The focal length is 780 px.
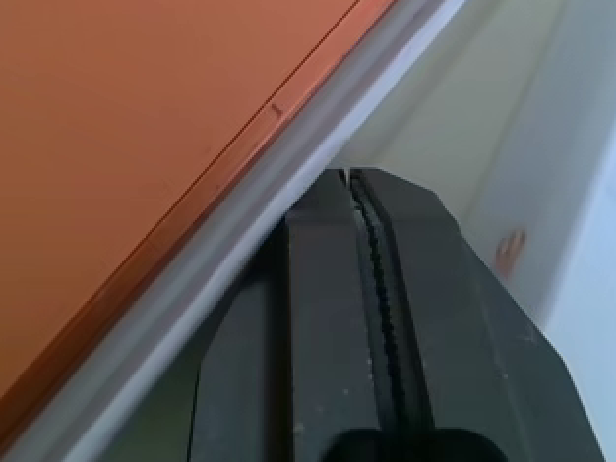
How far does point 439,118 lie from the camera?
4.41 inches

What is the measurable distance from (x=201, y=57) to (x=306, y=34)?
1.2 cm

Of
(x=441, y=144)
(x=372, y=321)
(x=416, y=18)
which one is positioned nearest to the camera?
(x=372, y=321)

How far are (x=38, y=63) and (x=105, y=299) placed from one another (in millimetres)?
22

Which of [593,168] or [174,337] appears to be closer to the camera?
[174,337]

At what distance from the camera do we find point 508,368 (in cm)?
6.4

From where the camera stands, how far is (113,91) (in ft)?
0.235

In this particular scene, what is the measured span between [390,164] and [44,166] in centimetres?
5.0

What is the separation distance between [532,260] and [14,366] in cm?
6.0

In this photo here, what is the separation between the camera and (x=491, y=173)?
115mm

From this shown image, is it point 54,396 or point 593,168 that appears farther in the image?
point 593,168

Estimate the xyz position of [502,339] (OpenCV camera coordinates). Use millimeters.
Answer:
(16, 9, 66)

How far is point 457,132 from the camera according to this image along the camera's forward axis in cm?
11.3

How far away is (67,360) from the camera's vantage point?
70 millimetres

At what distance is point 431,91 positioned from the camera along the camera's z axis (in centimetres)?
11.2

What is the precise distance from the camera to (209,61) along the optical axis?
0.247 feet

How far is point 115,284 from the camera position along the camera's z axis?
7.2 cm

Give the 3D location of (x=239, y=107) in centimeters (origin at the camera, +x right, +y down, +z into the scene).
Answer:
(-0.7, -1.2, 7.7)

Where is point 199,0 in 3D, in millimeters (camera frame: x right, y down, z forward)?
(-11, -23, 75)

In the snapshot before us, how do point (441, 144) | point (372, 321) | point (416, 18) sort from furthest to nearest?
1. point (441, 144)
2. point (416, 18)
3. point (372, 321)
